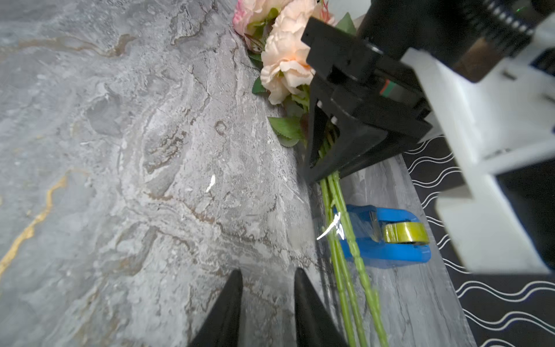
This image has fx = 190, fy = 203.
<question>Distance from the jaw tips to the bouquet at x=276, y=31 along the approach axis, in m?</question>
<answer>0.155</answer>
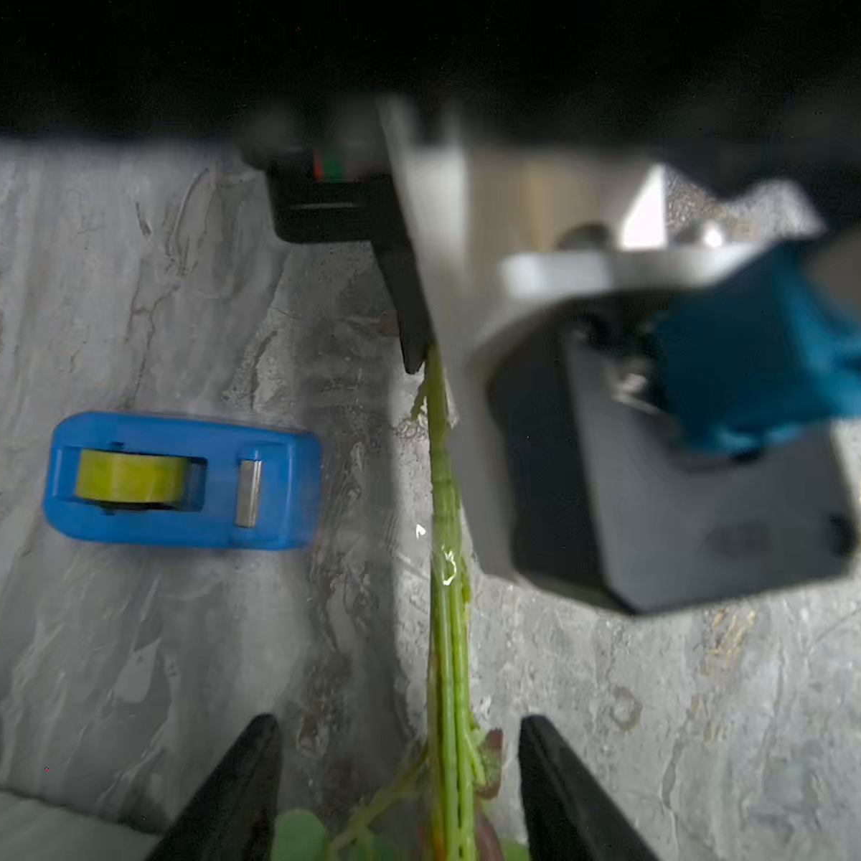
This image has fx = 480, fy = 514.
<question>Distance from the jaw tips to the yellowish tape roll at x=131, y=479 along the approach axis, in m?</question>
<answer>0.094</answer>
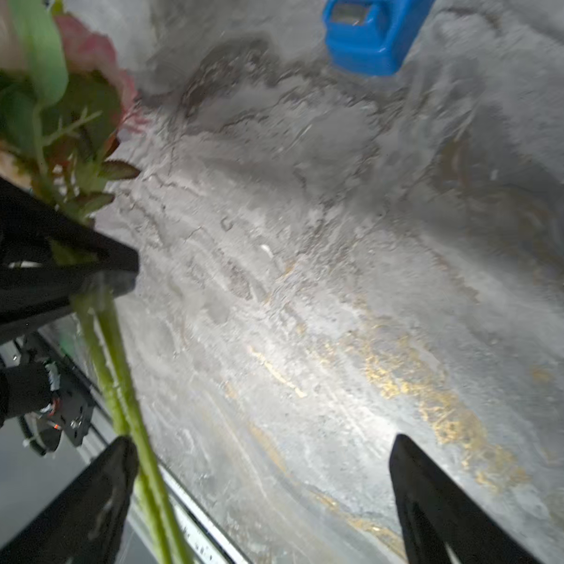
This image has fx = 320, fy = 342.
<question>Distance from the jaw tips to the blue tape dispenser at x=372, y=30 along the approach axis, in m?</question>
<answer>0.167</answer>
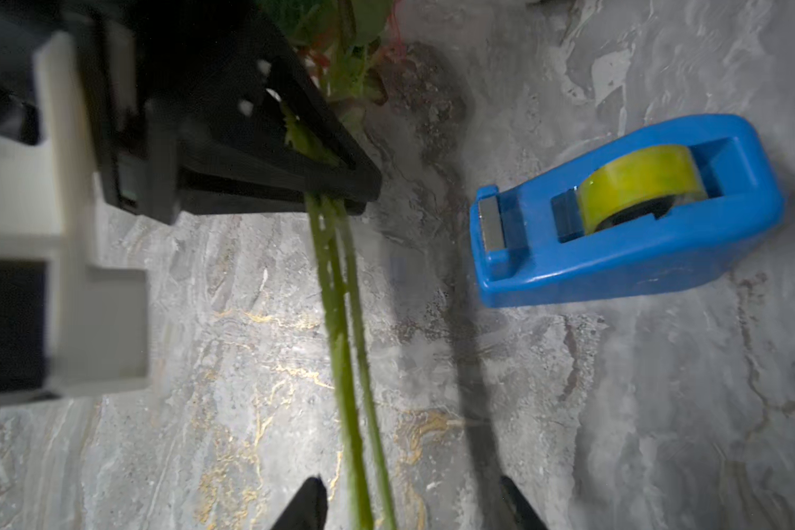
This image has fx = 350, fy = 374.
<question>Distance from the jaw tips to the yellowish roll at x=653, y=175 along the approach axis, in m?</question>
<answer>0.074</answer>
